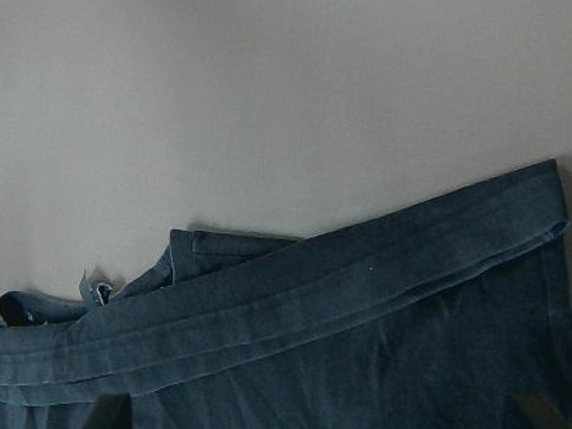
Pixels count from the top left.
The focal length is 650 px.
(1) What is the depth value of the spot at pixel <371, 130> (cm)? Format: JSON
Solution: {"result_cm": 32.0}
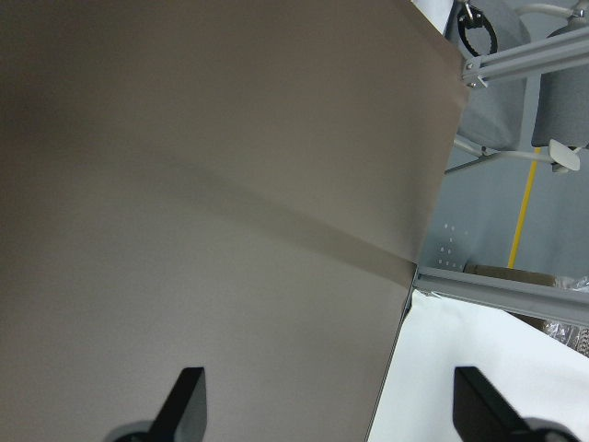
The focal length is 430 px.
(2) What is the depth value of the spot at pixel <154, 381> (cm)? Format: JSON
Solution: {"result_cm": 36.7}
